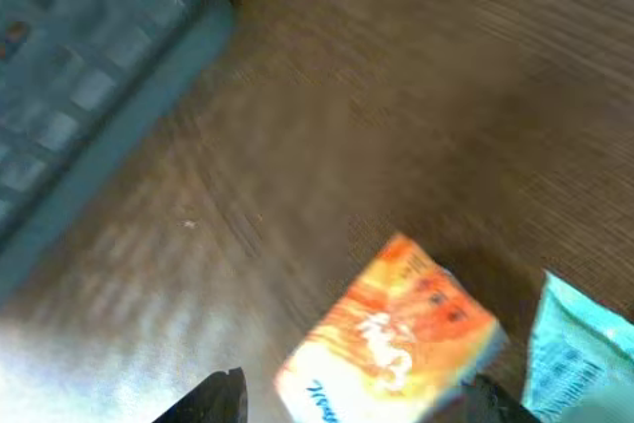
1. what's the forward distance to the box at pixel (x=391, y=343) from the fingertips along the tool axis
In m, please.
0.047
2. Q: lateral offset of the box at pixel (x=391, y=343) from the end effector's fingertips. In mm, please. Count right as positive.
+16
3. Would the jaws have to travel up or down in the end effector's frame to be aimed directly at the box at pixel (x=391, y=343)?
down
